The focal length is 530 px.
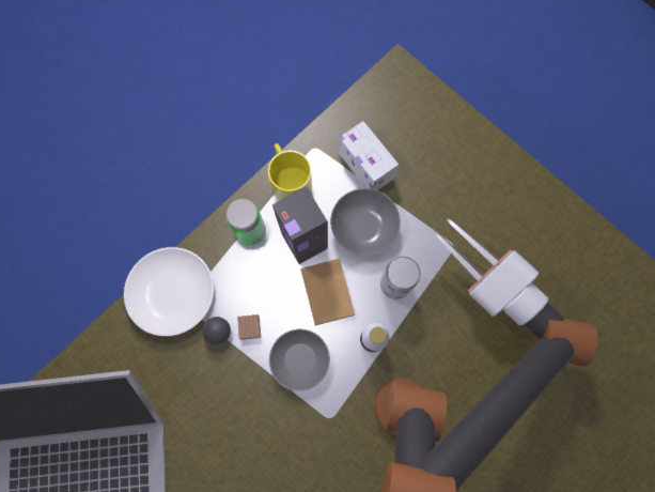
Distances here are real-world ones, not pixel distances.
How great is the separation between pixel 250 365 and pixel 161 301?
22.9 centimetres

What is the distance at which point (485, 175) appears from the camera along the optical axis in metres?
1.168

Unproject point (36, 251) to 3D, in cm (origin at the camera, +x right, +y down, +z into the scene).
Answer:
(-100.6, 2.0, 182.9)

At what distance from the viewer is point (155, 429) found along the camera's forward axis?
1.028 meters

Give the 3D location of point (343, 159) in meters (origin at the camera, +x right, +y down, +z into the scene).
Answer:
(0.036, -0.192, 1.177)

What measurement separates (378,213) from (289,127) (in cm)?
91.7

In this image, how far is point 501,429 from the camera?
0.789 metres

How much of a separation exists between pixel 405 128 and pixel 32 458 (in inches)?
40.11

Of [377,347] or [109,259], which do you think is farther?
[109,259]

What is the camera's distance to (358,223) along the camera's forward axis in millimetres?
1136

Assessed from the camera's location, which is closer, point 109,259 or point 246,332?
point 246,332

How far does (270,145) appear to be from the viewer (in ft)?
6.312

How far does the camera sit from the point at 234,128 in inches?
76.41

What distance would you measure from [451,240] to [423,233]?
0.200 ft

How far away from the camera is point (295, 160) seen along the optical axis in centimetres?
113.0

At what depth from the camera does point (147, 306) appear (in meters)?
1.090

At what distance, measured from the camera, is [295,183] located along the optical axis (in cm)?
115.9

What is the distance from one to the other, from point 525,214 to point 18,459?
3.731 feet

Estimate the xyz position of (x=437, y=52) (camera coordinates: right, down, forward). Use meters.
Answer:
(0.421, -0.738, 2.017)

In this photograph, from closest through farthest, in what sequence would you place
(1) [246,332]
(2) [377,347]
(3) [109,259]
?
(2) [377,347], (1) [246,332], (3) [109,259]

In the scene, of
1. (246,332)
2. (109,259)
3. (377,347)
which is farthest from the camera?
(109,259)

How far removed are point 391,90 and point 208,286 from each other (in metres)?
0.606
